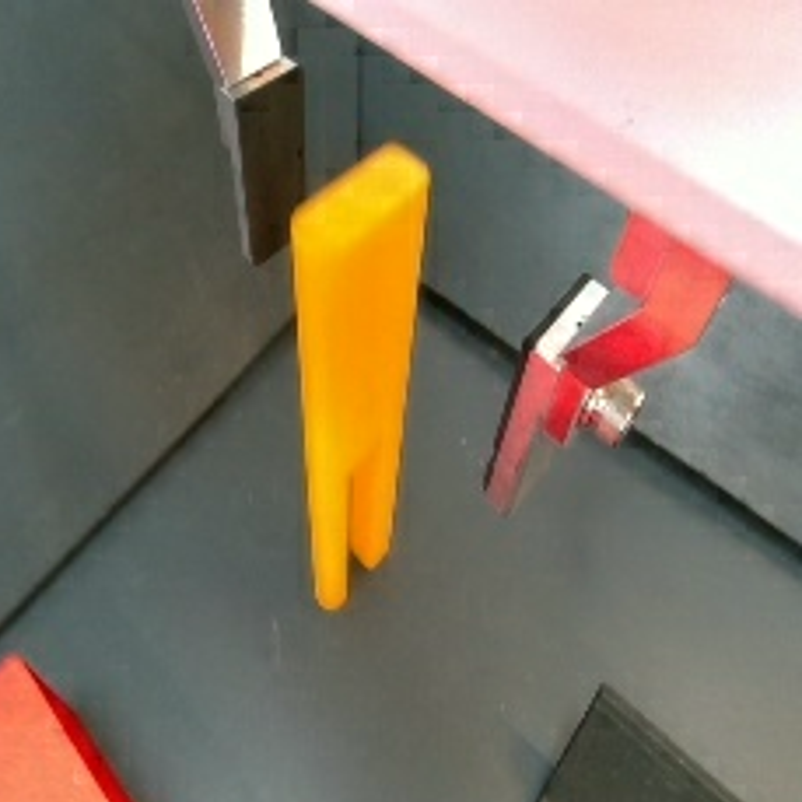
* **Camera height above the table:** 23.4 centimetres
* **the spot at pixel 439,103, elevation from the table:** 6.2 centimetres
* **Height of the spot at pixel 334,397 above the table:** 11.1 centimetres
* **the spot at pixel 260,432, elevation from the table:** 0.0 centimetres
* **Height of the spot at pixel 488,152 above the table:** 5.7 centimetres
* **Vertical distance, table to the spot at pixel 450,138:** 5.4 centimetres
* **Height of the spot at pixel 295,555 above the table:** 0.0 centimetres
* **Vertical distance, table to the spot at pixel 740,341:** 4.7 centimetres
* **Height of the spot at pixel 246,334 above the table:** 1.6 centimetres
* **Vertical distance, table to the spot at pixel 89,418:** 3.2 centimetres
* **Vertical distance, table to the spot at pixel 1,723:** 5.0 centimetres
